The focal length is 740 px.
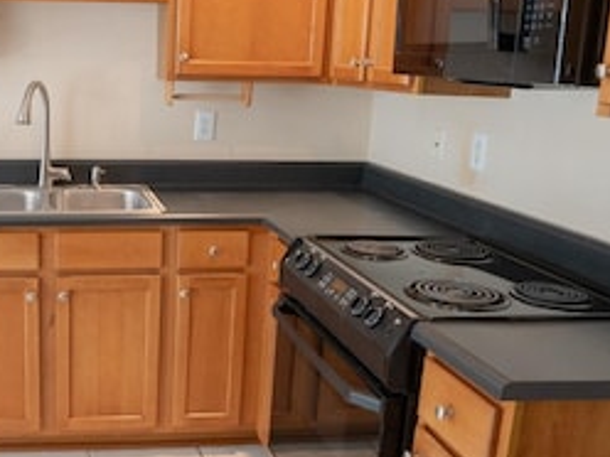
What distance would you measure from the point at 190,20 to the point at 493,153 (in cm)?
111

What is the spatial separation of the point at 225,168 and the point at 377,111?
2.25ft

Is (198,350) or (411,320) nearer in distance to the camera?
(411,320)

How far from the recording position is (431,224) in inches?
106

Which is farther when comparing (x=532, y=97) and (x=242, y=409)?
(x=242, y=409)

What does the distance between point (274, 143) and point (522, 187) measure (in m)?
1.12

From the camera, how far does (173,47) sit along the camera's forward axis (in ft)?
8.66

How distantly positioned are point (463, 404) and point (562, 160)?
94cm

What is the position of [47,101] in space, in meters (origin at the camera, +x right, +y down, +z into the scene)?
(-0.99, -0.49, 2.70)

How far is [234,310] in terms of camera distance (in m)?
2.67

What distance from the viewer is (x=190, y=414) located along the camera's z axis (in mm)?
2707

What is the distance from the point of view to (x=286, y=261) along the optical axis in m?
2.30

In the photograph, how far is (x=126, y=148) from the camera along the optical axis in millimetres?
2973

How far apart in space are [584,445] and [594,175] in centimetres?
86

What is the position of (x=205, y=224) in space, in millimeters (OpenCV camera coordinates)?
(-354, -14, 2549)

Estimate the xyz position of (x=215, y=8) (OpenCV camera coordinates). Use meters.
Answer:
(-0.33, -0.80, 2.66)

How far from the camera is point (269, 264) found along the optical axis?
2.64m

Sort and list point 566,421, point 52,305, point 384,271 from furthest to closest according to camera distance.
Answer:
1. point 52,305
2. point 384,271
3. point 566,421

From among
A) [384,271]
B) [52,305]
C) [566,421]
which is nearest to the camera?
[566,421]

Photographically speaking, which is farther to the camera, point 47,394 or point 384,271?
point 47,394

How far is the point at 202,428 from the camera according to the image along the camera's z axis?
2.73 m

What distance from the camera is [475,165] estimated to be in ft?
8.51

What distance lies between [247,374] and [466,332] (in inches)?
50.2
